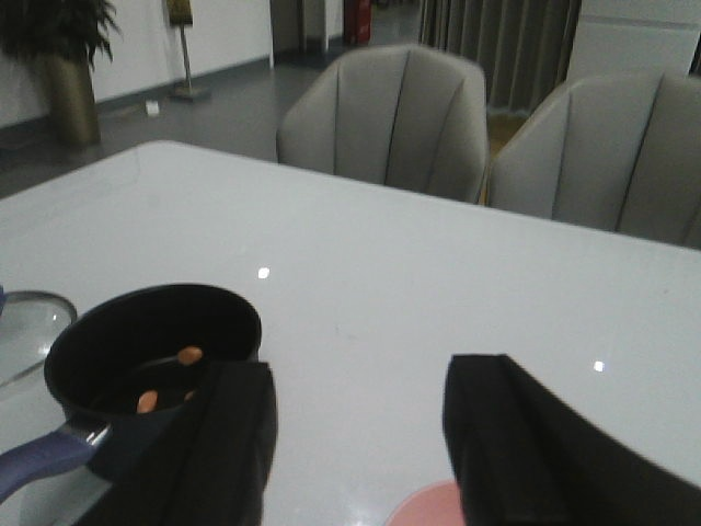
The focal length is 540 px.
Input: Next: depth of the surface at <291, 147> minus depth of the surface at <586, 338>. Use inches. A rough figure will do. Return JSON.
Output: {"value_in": 25}
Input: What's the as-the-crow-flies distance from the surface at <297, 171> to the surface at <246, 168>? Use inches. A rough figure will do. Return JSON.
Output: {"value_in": 4}
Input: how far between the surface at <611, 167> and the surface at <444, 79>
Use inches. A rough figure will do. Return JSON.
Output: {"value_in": 15}
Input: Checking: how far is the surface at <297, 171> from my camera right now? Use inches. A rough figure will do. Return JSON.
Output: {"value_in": 40}
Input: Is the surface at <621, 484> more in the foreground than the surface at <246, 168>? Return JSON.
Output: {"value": true}
